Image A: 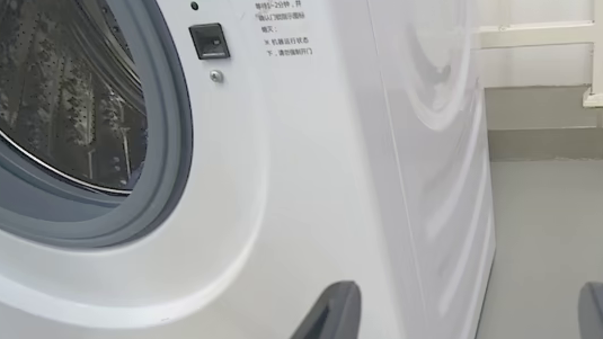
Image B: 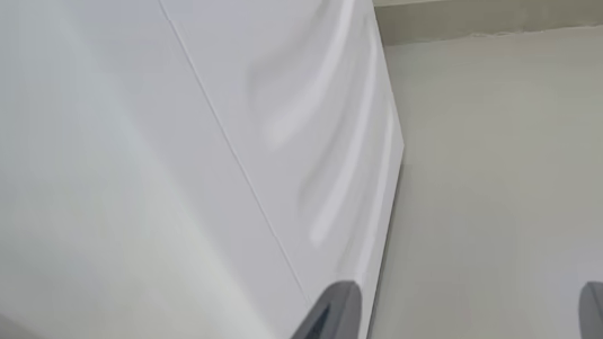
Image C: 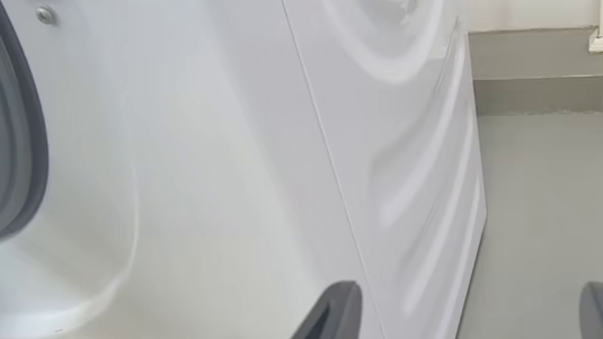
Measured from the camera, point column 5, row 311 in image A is 620 millimeters away.
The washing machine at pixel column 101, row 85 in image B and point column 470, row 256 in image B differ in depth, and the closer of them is the washing machine at pixel column 101, row 85 in image B.
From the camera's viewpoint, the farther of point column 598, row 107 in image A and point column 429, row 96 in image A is point column 598, row 107 in image A.
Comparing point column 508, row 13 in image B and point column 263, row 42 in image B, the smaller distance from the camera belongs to point column 263, row 42 in image B.
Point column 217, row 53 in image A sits 390 millimeters from the camera.
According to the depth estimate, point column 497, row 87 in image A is 1222 millimeters from the camera.
